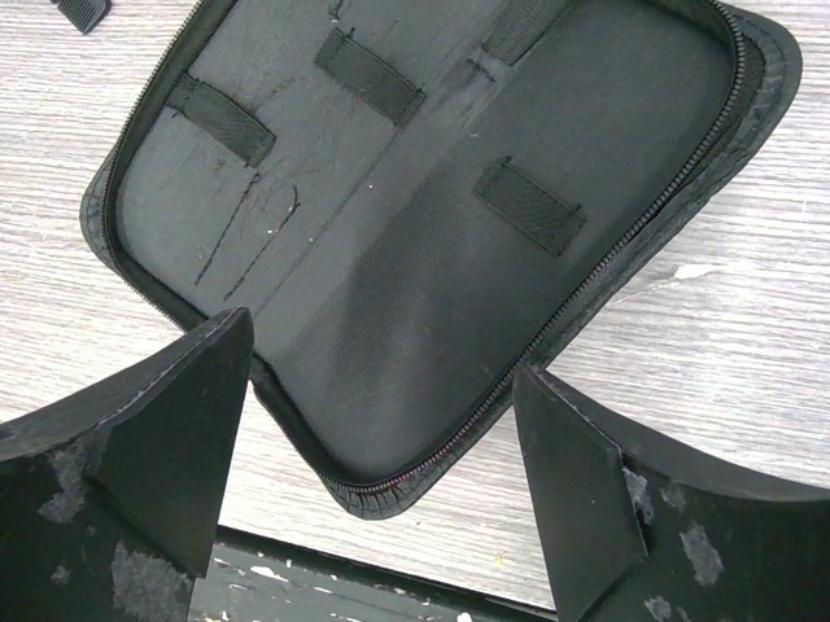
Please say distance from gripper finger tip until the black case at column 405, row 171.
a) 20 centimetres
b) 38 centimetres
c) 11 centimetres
c) 11 centimetres
